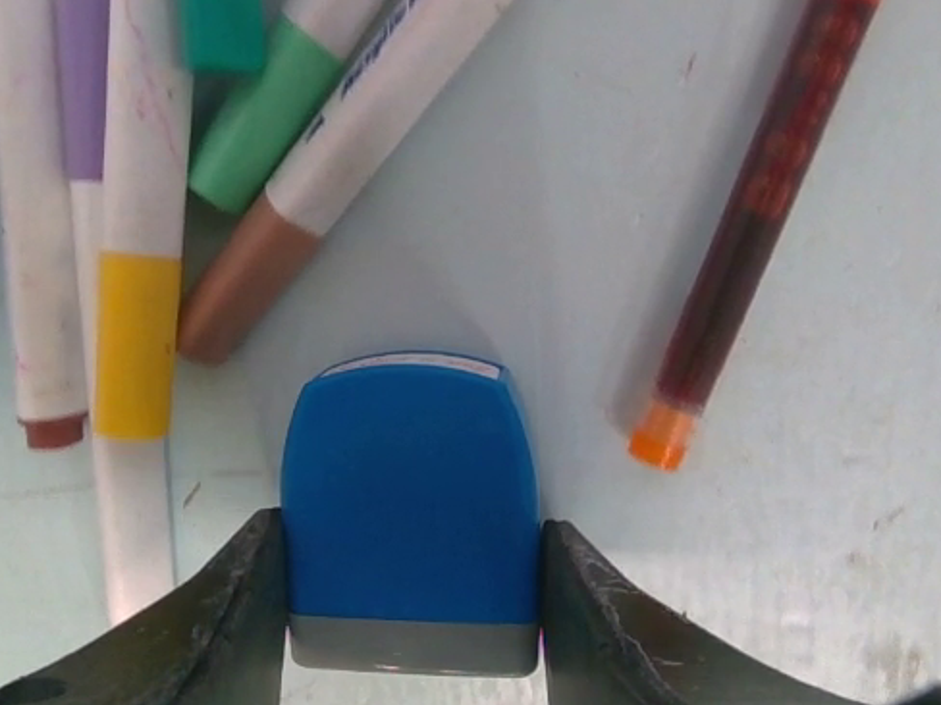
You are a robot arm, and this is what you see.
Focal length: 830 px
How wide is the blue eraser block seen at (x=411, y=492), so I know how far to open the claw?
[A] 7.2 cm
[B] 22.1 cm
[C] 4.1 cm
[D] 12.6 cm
C

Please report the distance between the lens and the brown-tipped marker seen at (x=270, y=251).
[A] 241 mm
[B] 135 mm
B

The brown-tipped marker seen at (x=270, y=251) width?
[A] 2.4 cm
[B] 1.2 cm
B

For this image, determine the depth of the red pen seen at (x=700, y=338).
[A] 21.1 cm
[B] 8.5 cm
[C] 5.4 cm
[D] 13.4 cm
D

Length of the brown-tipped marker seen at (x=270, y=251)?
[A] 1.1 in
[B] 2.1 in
A

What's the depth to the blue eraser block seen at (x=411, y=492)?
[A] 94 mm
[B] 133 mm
B

